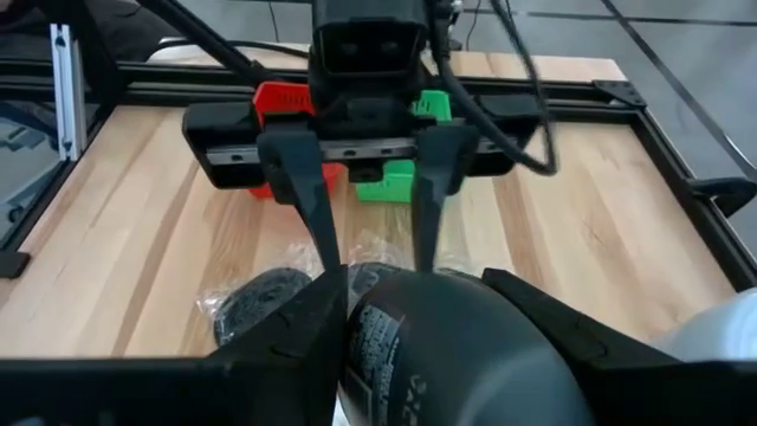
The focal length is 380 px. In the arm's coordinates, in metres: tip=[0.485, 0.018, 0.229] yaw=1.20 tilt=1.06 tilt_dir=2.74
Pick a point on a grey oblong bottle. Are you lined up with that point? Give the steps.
Grey oblong bottle: at (438, 356)
Spot straight below the gripper: below the image
Gap right in the image ≈ -0.002 m
Gap up in the image ≈ -0.033 m (measured in the arm's xy plane; from this camera angle, the point appears above the landing spot)
Image right, in the arm's axes = (cos(yaw), sin(yaw)) = (cos(1.20), sin(1.20)) = (0.362, 0.932)
Image up, in the arm's axes = (-sin(yaw), cos(yaw)) = (-0.932, 0.362)
Move = gap right × image right + gap up × image up = -0.002 × (0.362, 0.932) + (-0.033) × (-0.932, 0.362) = (0.030, -0.014) m
New position = tip + move = (0.485, 0.018) + (0.030, -0.014) = (0.515, 0.004) m
Distance to move = √(0.030² + (-0.014)²) = 0.033 m
Lined up (within 0.02 m)? 0.033 ≥ 0.02, so no
